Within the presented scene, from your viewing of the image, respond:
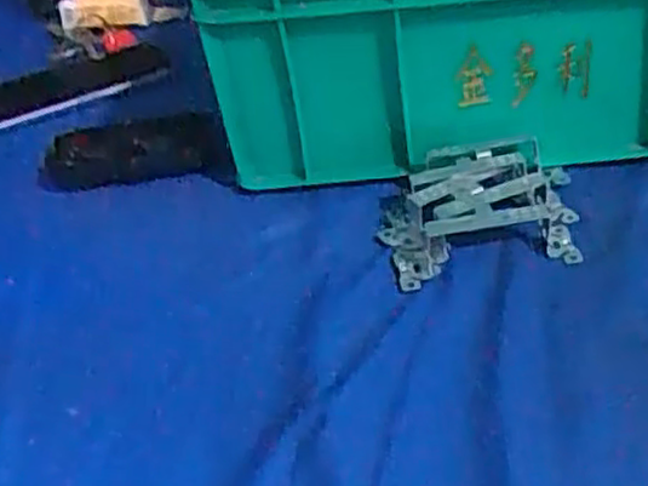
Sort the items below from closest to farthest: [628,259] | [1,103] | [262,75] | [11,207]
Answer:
[628,259], [262,75], [11,207], [1,103]

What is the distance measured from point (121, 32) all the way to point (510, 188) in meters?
0.447

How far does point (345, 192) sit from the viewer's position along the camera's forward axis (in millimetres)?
559

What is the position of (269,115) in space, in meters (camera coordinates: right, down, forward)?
(-0.034, -0.081, 0.550)

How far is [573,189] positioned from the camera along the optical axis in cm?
52.5

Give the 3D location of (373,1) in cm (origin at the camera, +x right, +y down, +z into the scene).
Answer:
(2.8, -13.7, 48.2)

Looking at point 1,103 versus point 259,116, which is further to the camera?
point 1,103

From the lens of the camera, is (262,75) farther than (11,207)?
No

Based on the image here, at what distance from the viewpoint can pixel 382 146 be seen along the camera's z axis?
0.562 meters

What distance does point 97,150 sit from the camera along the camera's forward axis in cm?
62.8

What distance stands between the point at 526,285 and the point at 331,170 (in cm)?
17.0

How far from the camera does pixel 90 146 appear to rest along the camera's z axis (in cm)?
62.9

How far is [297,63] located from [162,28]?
0.305 metres

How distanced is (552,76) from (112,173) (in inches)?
12.31

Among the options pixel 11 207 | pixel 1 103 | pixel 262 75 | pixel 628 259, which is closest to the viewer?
pixel 628 259

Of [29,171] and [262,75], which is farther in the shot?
[29,171]

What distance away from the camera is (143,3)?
32.25 inches

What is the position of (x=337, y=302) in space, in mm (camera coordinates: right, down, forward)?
(9, 38, 549)

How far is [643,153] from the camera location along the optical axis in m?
0.539

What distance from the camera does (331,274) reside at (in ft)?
1.797

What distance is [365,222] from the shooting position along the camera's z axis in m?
0.538

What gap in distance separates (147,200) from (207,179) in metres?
0.047

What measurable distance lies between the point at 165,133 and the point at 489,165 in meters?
0.236
